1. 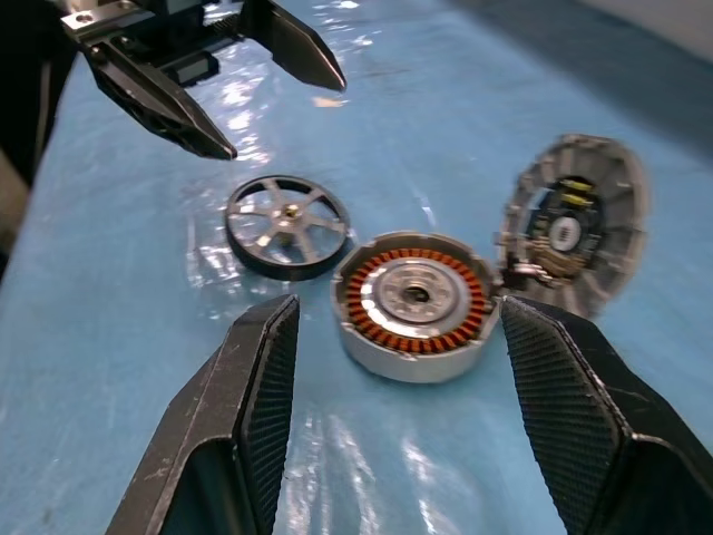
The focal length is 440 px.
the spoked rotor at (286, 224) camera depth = 298 mm.
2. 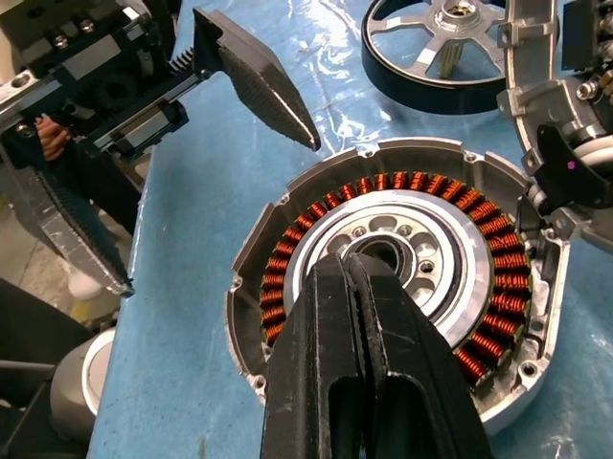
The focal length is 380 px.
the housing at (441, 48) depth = 163 mm.
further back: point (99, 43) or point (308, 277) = Point (99, 43).
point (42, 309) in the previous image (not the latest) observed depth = 293 mm.
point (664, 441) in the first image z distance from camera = 58 mm.
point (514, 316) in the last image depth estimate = 95 mm.
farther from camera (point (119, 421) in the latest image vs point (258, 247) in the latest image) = Point (119, 421) in the latest image.
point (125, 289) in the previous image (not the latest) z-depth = 299 mm.
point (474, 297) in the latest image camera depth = 99 mm.
